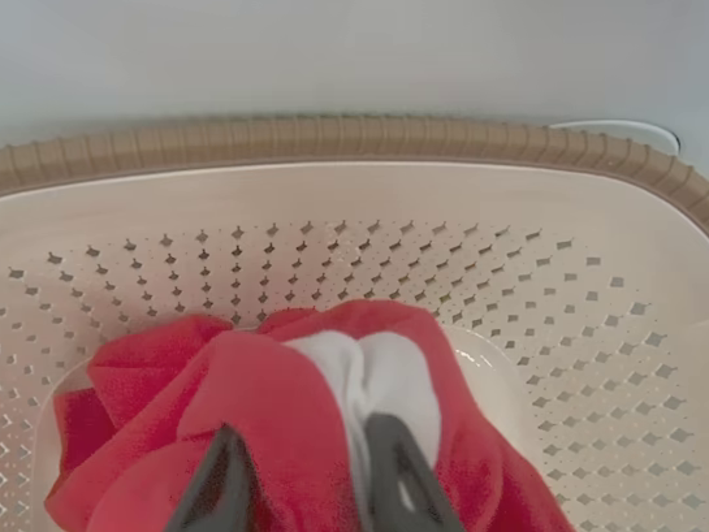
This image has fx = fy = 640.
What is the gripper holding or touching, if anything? The gripper's jaws seem to be touching a red and white cloth.
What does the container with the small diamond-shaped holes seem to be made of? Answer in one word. Plastic
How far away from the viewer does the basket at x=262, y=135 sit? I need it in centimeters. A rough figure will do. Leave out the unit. 18
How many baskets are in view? There is one basket in view.
